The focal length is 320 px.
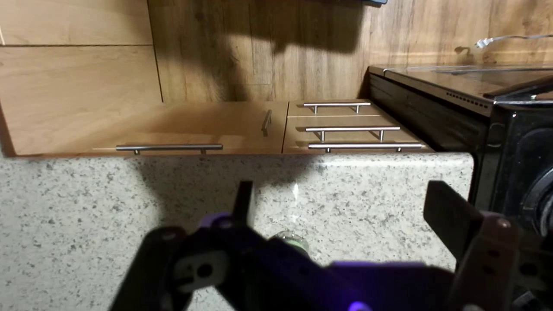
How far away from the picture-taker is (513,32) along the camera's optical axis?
1.15 meters

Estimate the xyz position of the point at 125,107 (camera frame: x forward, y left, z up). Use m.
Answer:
(0.965, 0.467, 0.147)

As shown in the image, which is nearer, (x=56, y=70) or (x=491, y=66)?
(x=56, y=70)

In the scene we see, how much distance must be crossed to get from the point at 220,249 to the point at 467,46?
1.36 m

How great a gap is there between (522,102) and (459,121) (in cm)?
10.2

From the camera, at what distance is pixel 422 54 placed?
46.97 inches

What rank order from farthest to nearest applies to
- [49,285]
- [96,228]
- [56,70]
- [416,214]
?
1. [56,70]
2. [49,285]
3. [96,228]
4. [416,214]

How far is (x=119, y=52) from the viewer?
37.00 inches

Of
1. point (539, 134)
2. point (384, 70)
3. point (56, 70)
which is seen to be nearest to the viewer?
point (539, 134)

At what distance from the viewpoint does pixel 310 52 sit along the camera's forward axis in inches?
47.52

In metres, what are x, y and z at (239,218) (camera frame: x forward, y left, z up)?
(0.122, 0.015, -0.024)

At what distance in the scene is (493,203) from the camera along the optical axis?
1.485 ft

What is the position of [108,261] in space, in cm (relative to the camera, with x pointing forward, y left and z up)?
(59.2, 31.9, -19.8)

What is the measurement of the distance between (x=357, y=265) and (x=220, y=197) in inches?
18.10

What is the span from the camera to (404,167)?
0.50 m

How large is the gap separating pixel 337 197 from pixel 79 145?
56.0cm

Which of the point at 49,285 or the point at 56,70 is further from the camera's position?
the point at 56,70

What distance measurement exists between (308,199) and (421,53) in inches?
37.07

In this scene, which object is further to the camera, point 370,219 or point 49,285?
point 49,285

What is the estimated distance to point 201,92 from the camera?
4.147 ft

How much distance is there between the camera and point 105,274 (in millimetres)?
603

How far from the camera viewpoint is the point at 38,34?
632mm

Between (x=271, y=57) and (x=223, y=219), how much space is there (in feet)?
3.85
